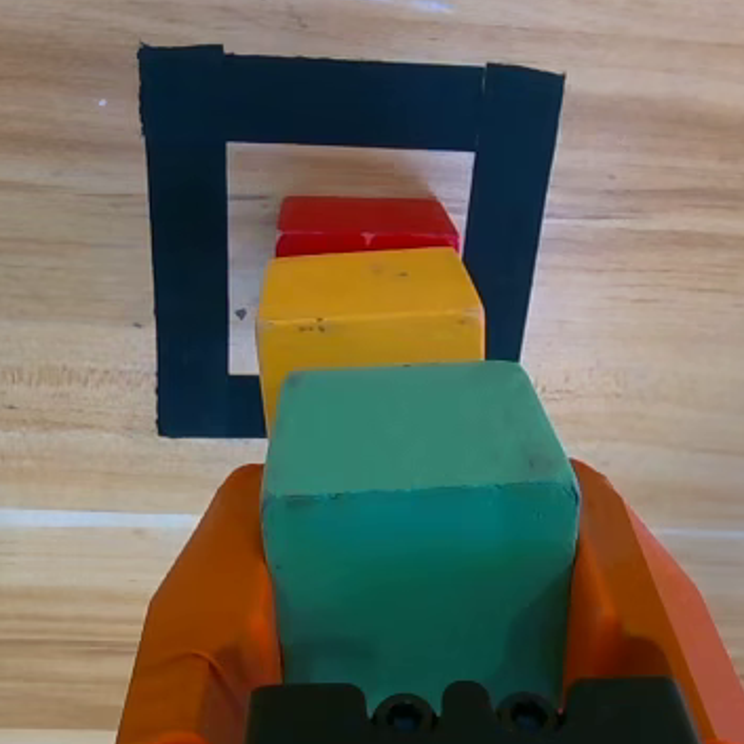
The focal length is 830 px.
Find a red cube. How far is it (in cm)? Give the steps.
Pixel: (365, 220)
Edges: (277, 226), (454, 226)
Span in the image = 454 - 277 = 177 px
Actual span: about 4.0 cm
Depth = focal length * actual span / span in the image = 830 * 4.0 / 177 = 18.8 cm
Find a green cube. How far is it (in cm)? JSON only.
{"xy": [414, 504], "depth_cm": 10.5}
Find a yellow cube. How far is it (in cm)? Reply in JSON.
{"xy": [372, 317], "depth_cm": 14.6}
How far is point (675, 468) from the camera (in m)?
0.254
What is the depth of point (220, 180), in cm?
21.0
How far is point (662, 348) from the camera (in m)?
0.236
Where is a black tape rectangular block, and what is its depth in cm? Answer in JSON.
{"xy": [188, 249], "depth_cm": 21.7}
